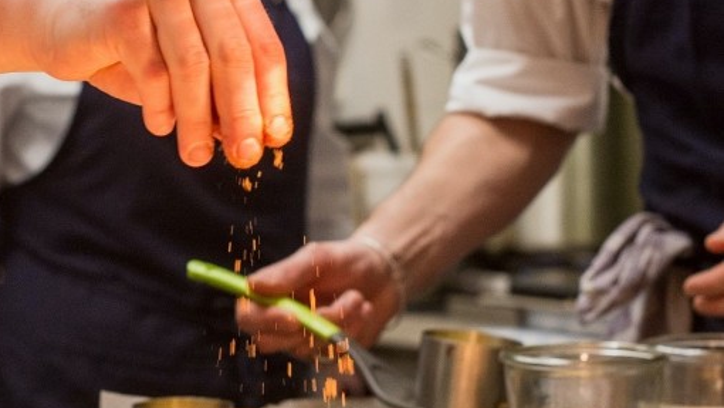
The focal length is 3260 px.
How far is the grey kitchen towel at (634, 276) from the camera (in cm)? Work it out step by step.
Edges: (637, 213), (637, 341)
Real size ≈ 9.6 cm
Size in the image = 341 - 213 = 128 px
Depth = focal length · real size / size in the image = 3260 · 9.6 / 128 = 244.5 cm
